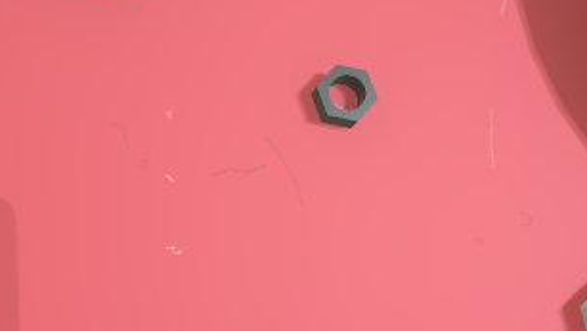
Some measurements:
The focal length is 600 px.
the point at (x=369, y=312) camera distance (inches):
5.7
point-to-point distance the point at (x=90, y=157)–the point at (x=260, y=85) (inches):
1.8
depth to the point at (x=134, y=224) (inches):
5.5
Distance (the point at (x=94, y=104), the point at (x=245, y=29)) (inches):
1.7
point-to-point distance the point at (x=134, y=224)–the point at (x=369, y=312) (inches):
2.3
the point at (x=461, y=129) depth value (inches):
6.2
the point at (x=260, y=85) distance from lens (inches):
5.9
